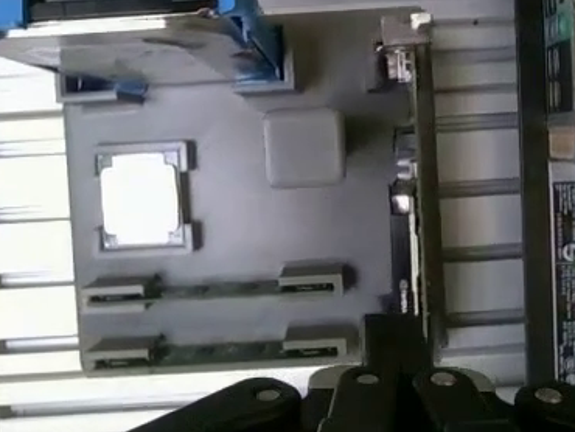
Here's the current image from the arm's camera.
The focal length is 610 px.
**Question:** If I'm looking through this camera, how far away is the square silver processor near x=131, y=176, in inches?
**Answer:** Around 13.6 inches.

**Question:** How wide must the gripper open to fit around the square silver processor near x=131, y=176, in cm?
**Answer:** It's about 4.7 centimetres across.

